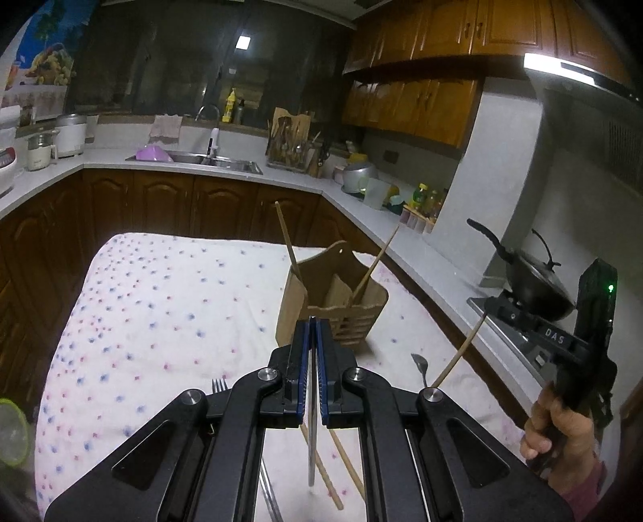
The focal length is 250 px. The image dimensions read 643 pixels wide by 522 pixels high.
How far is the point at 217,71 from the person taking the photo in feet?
4.440

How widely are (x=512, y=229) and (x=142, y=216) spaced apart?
1.732 metres

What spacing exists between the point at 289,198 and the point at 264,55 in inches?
50.11

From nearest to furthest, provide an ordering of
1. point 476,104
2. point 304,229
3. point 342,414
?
point 342,414, point 476,104, point 304,229

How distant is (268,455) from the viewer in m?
0.228

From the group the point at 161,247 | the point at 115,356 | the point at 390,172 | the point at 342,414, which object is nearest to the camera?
the point at 342,414

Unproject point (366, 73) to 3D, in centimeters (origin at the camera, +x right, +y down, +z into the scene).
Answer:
(40.3, -136.0, 134.8)

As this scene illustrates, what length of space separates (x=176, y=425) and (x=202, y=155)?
172.0cm

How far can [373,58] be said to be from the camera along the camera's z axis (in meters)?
1.170

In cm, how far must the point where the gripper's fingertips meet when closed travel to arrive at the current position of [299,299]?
19.1

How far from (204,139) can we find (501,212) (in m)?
1.775

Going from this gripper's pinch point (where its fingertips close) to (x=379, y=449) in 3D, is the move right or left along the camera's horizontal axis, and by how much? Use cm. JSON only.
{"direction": "right", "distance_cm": 1.7}

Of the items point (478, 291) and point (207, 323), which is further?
point (478, 291)

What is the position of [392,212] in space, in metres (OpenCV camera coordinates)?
(0.491, -0.310, 1.405)

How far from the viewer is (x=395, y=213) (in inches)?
54.76

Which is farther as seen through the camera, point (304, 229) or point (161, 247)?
point (304, 229)

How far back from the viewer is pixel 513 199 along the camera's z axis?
25.43 inches

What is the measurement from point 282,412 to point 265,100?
6.672 ft

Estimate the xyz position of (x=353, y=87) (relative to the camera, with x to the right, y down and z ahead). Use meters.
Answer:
(0.354, -1.428, 1.617)

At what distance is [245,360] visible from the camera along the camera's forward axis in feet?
1.141

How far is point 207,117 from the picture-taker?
140.7 centimetres

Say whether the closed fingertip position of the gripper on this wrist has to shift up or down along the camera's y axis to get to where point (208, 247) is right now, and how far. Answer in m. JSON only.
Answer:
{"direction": "up", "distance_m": 0.076}

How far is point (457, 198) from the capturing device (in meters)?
0.898

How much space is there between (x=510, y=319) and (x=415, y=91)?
4.450 feet

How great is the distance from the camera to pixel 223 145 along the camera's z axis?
1.535m

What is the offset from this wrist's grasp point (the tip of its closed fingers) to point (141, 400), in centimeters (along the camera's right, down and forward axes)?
(-21.3, 13.9, 9.5)

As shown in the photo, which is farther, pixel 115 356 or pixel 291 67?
pixel 291 67
